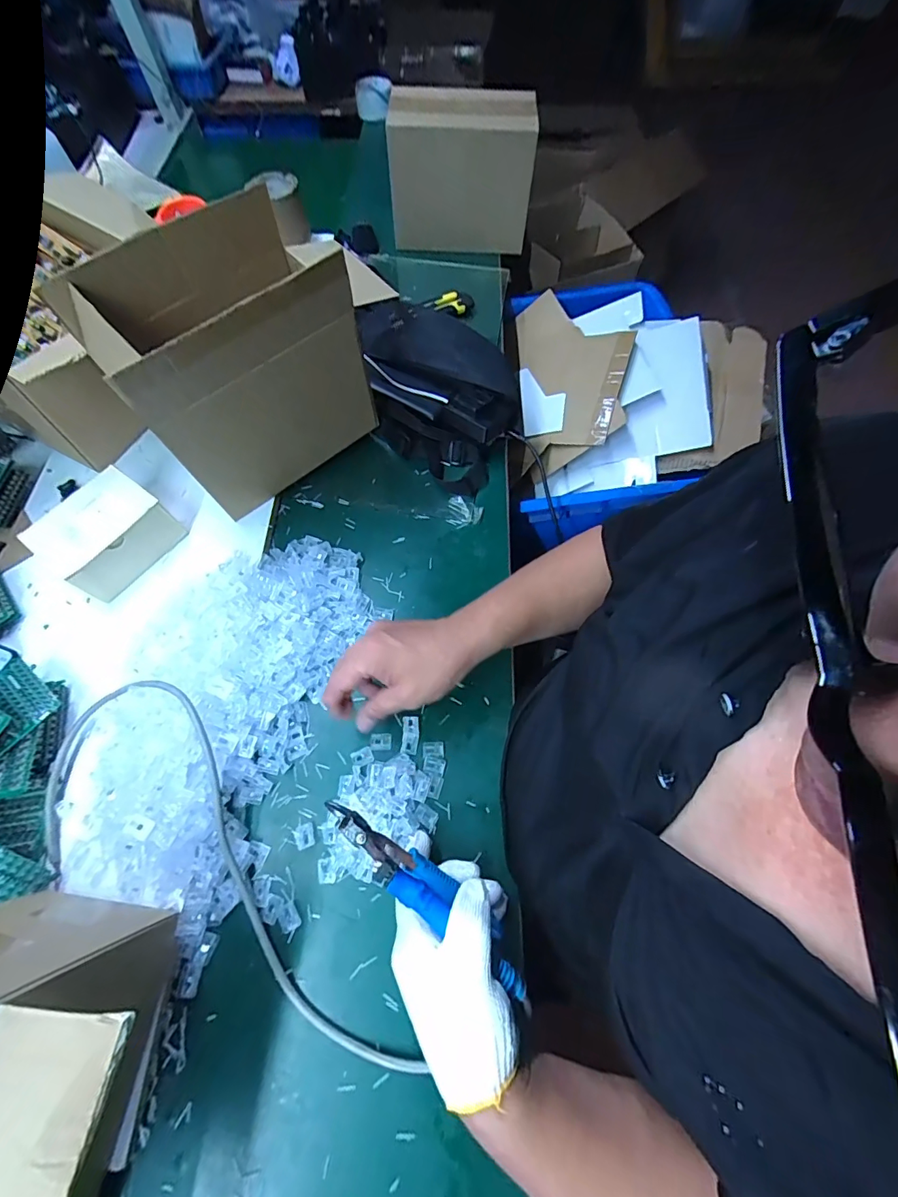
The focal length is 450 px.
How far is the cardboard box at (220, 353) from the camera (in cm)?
49.2
